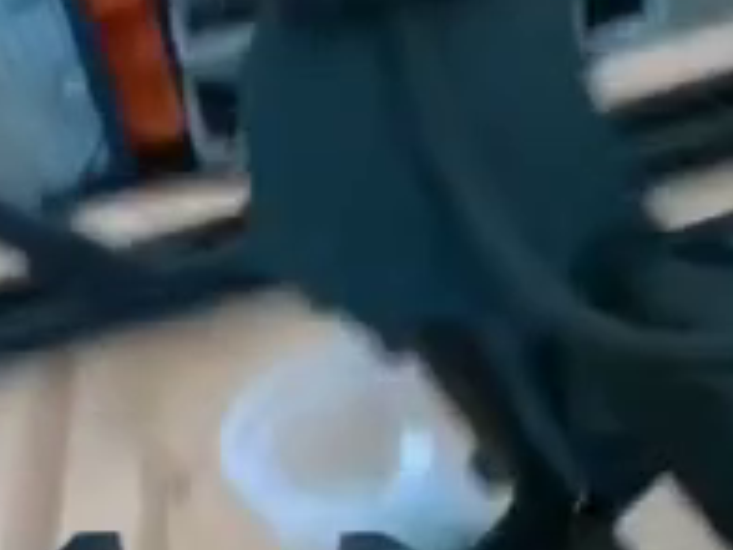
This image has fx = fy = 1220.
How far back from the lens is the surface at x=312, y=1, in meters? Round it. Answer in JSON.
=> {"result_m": 0.22}
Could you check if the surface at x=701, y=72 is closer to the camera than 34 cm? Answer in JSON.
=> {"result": false}
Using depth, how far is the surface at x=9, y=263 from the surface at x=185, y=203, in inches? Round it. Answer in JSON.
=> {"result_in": 5}
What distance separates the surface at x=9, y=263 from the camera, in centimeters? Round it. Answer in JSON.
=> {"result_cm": 70}
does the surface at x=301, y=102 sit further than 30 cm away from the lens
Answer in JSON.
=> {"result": false}
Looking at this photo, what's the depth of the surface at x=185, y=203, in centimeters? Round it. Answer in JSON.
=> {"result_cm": 74}
